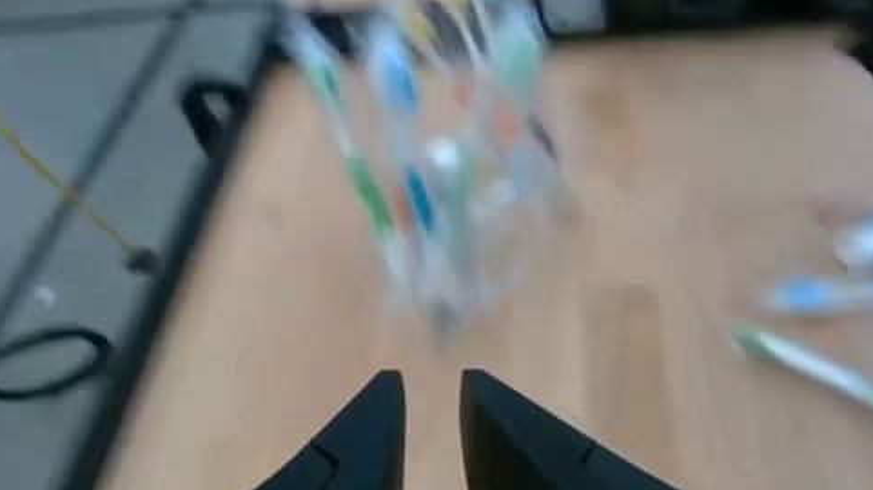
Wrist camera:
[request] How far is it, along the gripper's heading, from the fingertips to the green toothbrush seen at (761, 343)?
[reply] approximately 22.0 centimeters
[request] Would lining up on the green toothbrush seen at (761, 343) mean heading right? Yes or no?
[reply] yes
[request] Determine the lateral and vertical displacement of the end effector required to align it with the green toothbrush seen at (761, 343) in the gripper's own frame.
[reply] 22.1 centimeters to the right / 9.5 centimeters down
